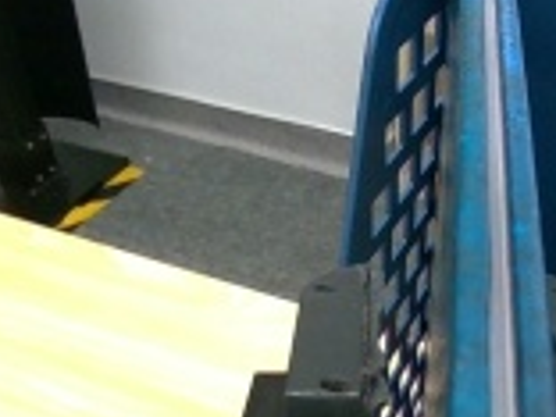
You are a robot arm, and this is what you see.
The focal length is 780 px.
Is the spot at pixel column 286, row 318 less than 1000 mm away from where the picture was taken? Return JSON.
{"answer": true}
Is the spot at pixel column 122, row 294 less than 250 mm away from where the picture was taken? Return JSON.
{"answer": false}
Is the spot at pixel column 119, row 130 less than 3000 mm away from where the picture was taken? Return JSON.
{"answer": true}
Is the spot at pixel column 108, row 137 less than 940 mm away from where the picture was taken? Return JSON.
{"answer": false}
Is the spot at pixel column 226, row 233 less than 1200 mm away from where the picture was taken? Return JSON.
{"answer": false}
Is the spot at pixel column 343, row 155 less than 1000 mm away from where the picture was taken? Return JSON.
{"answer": false}
